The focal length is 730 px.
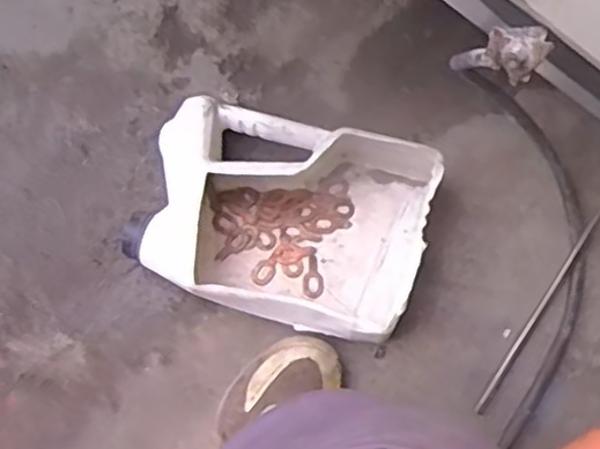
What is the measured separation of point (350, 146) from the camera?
82.1 cm

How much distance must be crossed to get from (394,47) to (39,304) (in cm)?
49.2

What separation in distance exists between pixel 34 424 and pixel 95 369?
9.3 centimetres

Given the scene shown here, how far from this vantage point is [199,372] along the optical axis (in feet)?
2.539

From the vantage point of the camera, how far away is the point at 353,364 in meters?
0.788

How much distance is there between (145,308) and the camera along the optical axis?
2.667ft

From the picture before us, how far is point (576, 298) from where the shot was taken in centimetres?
78.8

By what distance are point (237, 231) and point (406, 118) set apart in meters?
0.234

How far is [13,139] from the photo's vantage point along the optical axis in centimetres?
83.0

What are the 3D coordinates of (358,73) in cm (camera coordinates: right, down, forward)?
(6.9, -17.7, 85.5)

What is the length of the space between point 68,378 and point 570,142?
0.611 metres

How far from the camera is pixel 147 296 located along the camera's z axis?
0.810 metres

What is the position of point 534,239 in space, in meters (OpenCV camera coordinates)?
(0.255, 0.016, 0.803)

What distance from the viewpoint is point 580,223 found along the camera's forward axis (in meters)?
0.798

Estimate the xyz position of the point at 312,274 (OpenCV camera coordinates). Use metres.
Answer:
(0.014, 0.055, 0.806)

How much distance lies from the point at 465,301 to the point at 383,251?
4.09 inches

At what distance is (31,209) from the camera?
0.825m

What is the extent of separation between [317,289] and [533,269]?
235 mm
